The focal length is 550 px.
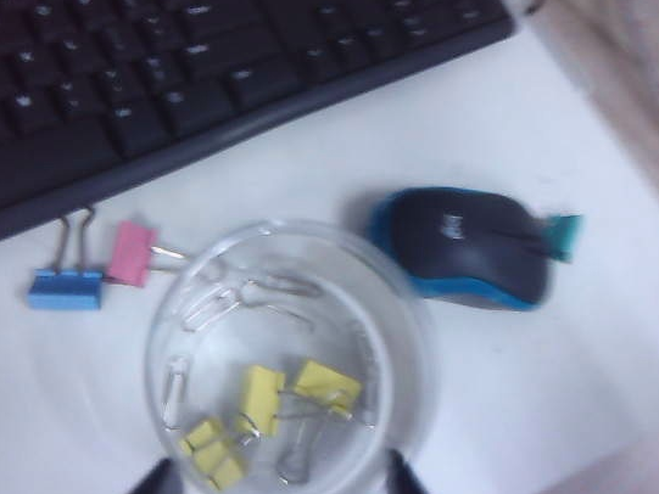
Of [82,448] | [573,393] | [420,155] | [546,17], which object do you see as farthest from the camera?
[546,17]

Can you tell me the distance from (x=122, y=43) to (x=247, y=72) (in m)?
0.056

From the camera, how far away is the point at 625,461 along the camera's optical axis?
0.321 meters

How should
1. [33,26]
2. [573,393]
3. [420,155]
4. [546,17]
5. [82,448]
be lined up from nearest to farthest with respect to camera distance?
[82,448] → [33,26] → [573,393] → [420,155] → [546,17]

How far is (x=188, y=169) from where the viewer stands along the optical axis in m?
0.263

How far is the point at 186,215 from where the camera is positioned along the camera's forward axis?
0.255 metres

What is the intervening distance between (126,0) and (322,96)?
9.9 cm

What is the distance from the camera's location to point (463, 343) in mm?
263

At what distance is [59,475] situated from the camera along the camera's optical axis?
0.208 meters

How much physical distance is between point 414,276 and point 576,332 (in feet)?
0.331

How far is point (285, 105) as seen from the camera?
0.885ft

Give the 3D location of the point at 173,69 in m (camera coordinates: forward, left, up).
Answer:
(0.252, 0.070, 0.080)

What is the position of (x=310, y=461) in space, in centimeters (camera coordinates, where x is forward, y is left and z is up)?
(22.9, 0.8, -8.9)

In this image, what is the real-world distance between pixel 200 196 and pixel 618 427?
22.9cm

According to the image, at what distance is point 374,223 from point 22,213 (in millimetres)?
147

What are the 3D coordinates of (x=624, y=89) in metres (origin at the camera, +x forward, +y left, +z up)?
(0.442, -0.236, 0.126)

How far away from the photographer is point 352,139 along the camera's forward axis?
11.46 inches

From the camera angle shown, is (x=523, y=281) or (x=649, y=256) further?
(x=649, y=256)

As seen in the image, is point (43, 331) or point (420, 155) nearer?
point (43, 331)

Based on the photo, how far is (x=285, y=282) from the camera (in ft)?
0.833

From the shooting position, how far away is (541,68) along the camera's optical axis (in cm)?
34.2

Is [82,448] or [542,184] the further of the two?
[542,184]

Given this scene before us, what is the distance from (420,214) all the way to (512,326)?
0.079 meters
